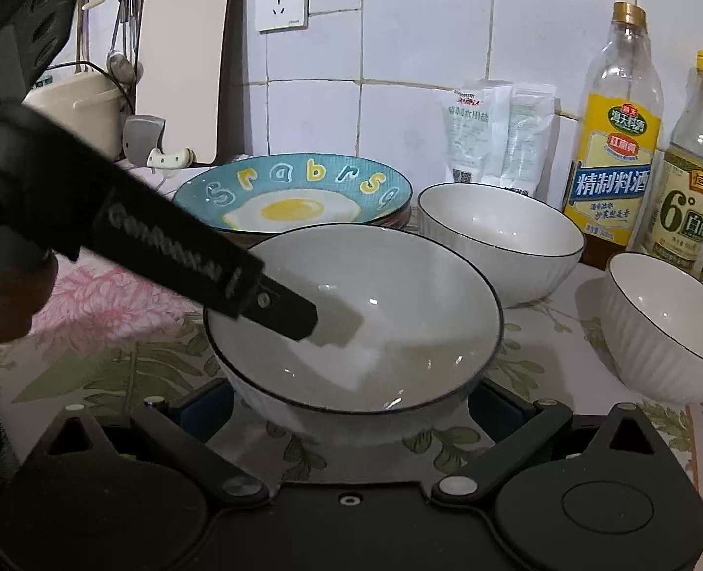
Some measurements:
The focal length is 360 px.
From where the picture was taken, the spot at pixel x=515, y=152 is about 312 mm away.
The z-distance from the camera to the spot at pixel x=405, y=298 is 175 mm.
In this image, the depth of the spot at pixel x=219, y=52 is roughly 419 mm.
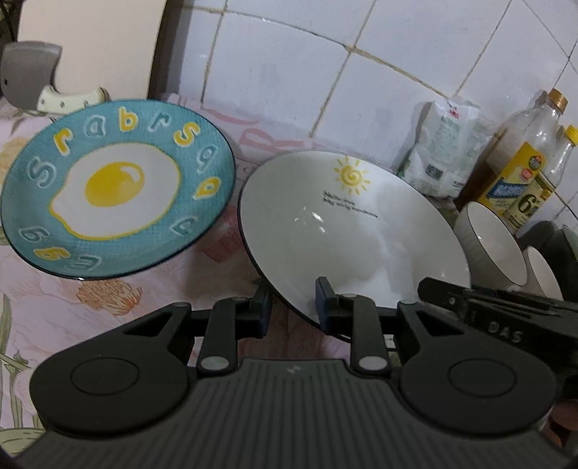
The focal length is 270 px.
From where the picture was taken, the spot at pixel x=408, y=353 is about 73 mm away.
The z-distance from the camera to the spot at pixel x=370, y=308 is 93 mm.
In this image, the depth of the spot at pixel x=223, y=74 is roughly 283 mm.
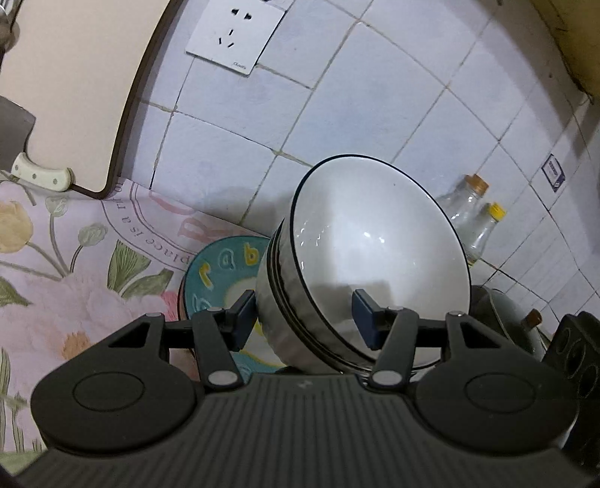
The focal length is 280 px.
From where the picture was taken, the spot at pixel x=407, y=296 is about 182 mm away.
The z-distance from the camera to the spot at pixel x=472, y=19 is 246 mm.
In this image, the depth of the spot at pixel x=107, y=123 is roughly 253 mm.
